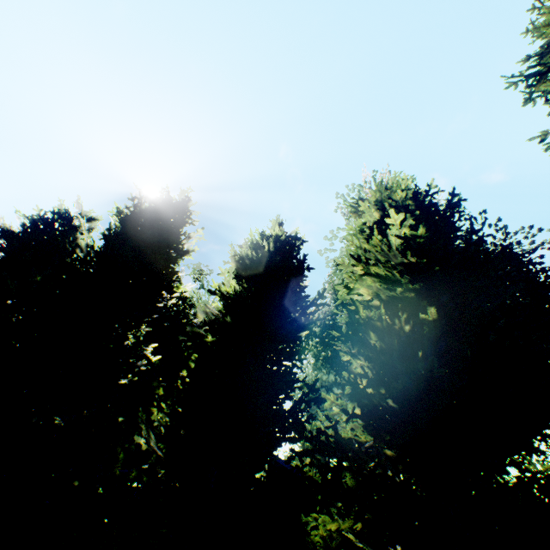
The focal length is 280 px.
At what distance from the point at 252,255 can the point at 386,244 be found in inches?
173

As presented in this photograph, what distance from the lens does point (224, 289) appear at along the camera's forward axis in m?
7.82

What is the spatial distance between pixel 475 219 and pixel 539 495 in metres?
21.1

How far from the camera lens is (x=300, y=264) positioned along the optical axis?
9.66m

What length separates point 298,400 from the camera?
6.65 meters

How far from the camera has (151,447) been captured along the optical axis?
18.6 ft

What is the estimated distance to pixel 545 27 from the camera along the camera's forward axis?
9227 millimetres

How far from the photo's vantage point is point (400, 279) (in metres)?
7.46

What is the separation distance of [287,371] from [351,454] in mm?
2601

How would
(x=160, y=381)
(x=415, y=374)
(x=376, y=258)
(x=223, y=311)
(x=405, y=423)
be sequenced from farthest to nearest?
(x=376, y=258) → (x=223, y=311) → (x=160, y=381) → (x=415, y=374) → (x=405, y=423)

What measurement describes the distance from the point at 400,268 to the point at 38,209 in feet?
44.7

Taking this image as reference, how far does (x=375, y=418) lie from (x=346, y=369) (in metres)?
11.5

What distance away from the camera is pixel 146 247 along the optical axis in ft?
34.6

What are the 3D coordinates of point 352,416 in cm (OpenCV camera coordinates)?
(172, 313, 608)

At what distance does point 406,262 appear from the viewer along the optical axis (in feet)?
26.5

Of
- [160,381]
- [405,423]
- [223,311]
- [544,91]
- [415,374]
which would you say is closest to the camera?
[405,423]

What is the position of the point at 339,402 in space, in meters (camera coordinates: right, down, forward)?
(1.92, 3.84, 8.27)

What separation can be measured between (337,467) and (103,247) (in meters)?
10.1

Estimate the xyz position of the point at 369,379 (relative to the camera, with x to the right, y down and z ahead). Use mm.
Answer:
(2211, 2453, 6461)

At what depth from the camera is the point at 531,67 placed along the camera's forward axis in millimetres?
11750

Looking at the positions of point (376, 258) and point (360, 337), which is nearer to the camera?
point (360, 337)

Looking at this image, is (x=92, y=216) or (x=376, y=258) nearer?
(x=376, y=258)

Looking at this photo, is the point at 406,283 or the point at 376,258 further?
the point at 376,258
